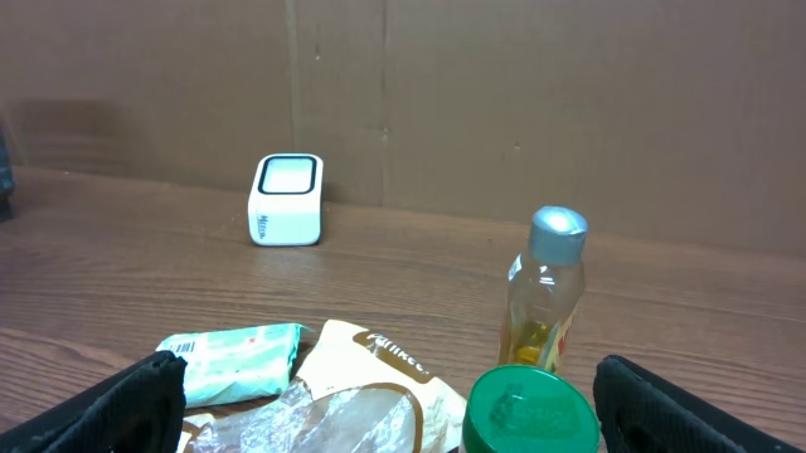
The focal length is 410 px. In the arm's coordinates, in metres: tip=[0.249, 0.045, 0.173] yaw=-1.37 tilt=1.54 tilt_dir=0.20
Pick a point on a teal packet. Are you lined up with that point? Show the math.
Teal packet: pixel (233, 361)
Where the gripper would land if lowered straight down: below the image
Error right in the image ≈ -0.121 m
Error up in the image ≈ 0.161 m
Image right, in the arm's axes = (cos(yaw), sin(yaw)) = (cos(-1.37), sin(-1.37)) = (0.199, -0.980)
Image up, in the arm's axes = (-sin(yaw), cos(yaw)) = (0.980, 0.199)
Move = error right × image right + error up × image up = -0.121 × (0.199, -0.980) + 0.161 × (0.980, 0.199) = (0.134, 0.151) m
Target = tip + move = (0.249, 0.045) + (0.134, 0.151) = (0.383, 0.196) m
Distance to move = √(0.134² + 0.151²) = 0.202 m
Lined up (within 0.02 m)? 0.202 ≥ 0.02, so no
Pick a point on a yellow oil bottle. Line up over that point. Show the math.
Yellow oil bottle: pixel (547, 296)
Where the gripper would land if lowered straight down: below the image
Error right in the image ≈ 0.088 m
Error up in the image ≈ 0.125 m
Image right, in the arm's axes = (cos(yaw), sin(yaw)) = (cos(-1.37), sin(-1.37)) = (0.199, -0.980)
Image up, in the arm's axes = (-sin(yaw), cos(yaw)) = (0.980, 0.199)
Move = error right × image right + error up × image up = 0.088 × (0.199, -0.980) + 0.125 × (0.980, 0.199) = (0.140, -0.061) m
Target = tip + move = (0.249, 0.045) + (0.140, -0.061) = (0.389, -0.016) m
Distance to move = √(0.140² + (-0.061)²) = 0.153 m
Lined up already (within 0.02 m)? 0.153 ≥ 0.02, so no
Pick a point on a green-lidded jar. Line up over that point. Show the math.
Green-lidded jar: pixel (529, 409)
Where the gripper would land if lowered straight down: below the image
Error right in the image ≈ 0.070 m
Error up in the image ≈ 0.075 m
Image right, in the arm's axes = (cos(yaw), sin(yaw)) = (cos(-1.37), sin(-1.37)) = (0.199, -0.980)
Image up, in the arm's axes = (-sin(yaw), cos(yaw)) = (0.980, 0.199)
Move = error right × image right + error up × image up = 0.070 × (0.199, -0.980) + 0.075 × (0.980, 0.199) = (0.087, -0.054) m
Target = tip + move = (0.249, 0.045) + (0.087, -0.054) = (0.336, -0.009) m
Distance to move = √(0.087² + (-0.054)²) = 0.102 m
Lined up already (within 0.02 m)? 0.102 ≥ 0.02, so no
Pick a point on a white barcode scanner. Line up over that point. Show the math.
White barcode scanner: pixel (287, 199)
Where the gripper would land if lowered straight down: below the image
Error right in the image ≈ -0.137 m
Error up in the image ≈ 0.402 m
Image right, in the arm's axes = (cos(yaw), sin(yaw)) = (cos(-1.37), sin(-1.37)) = (0.199, -0.980)
Image up, in the arm's axes = (-sin(yaw), cos(yaw)) = (0.980, 0.199)
Move = error right × image right + error up × image up = -0.137 × (0.199, -0.980) + 0.402 × (0.980, 0.199) = (0.367, 0.214) m
Target = tip + move = (0.249, 0.045) + (0.367, 0.214) = (0.616, 0.259) m
Distance to move = √(0.367² + 0.214²) = 0.425 m
Lined up already (within 0.02 m)? 0.425 ≥ 0.02, so no
